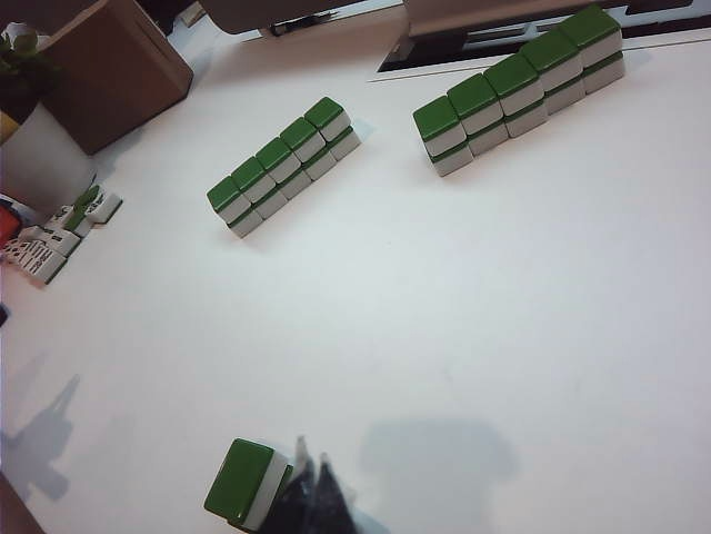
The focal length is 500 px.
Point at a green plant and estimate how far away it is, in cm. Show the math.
Location: (28, 75)
Edge pixels: (29, 33), (29, 112)
Size in pixels = 112 - 33 = 79 px
Physical size ≈ 12.7 cm
Distance = focal length · physical size / size in pixels = 500 · 12.7 / 79 = 80.4 cm
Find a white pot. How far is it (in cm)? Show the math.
Location: (46, 169)
Edge pixels: (13, 198), (70, 137)
Size in pixels = √((70 - 13)² + (198 - 137)²) = 83 px
Physical size ≈ 13.1 cm
Distance = focal length · physical size / size in pixels = 500 · 13.1 / 83 = 78.9 cm
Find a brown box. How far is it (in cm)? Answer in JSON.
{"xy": [124, 72], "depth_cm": 83.3}
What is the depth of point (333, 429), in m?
0.342
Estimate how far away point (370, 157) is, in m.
0.509
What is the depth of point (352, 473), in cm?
31.8
